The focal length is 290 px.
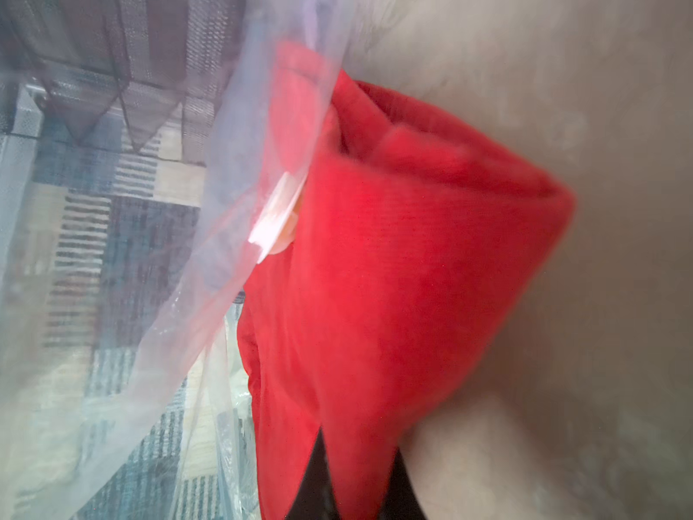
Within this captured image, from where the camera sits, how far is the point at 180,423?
20.99 inches

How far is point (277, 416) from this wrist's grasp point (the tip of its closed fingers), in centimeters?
11.7

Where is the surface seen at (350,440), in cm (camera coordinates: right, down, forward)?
(0.1, 4.2, 7.4)

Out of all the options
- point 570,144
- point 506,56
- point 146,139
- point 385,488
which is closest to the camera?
point 385,488

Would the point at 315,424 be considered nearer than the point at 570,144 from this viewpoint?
No

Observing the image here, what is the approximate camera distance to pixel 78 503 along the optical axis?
458 millimetres

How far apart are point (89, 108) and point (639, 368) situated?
0.723 metres

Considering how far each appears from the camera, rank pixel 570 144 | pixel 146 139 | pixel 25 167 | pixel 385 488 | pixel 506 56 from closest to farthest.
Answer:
pixel 385 488, pixel 570 144, pixel 506 56, pixel 25 167, pixel 146 139

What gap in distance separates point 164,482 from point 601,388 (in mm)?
664

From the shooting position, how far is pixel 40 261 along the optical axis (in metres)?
0.477

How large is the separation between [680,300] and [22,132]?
0.702m

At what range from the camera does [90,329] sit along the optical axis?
19.39 inches

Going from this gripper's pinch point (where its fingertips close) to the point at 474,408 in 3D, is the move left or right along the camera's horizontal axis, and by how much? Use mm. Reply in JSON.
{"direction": "right", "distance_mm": 48}

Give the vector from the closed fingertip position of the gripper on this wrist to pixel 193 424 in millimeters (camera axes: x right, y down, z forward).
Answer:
(-282, 231, 446)

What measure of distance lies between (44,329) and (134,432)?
20.7 centimetres

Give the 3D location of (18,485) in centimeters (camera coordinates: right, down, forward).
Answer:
(-47.4, 30.3, 43.2)

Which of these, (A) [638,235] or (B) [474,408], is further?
(B) [474,408]

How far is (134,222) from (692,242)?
2.199ft

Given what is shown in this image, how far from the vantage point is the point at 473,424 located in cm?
11.5

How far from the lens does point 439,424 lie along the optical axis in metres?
0.131

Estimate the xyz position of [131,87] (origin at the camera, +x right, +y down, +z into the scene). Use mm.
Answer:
(-353, -263, 483)

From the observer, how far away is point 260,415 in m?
0.225

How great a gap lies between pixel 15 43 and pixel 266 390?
0.588 meters

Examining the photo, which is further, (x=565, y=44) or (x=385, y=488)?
(x=565, y=44)

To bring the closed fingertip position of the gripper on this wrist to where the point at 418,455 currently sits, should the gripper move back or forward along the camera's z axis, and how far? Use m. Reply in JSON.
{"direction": "forward", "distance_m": 0.046}

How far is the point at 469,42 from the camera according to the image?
0.127 m

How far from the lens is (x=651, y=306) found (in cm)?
7.1
